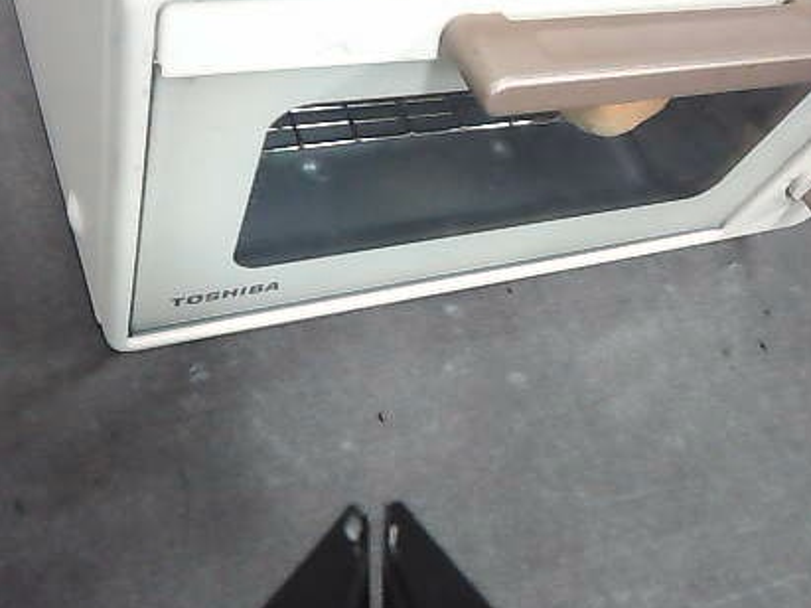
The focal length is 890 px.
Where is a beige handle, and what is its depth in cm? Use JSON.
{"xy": [523, 68], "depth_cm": 22.3}
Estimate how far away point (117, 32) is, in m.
0.206
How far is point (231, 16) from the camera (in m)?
0.209
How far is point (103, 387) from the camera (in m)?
0.357
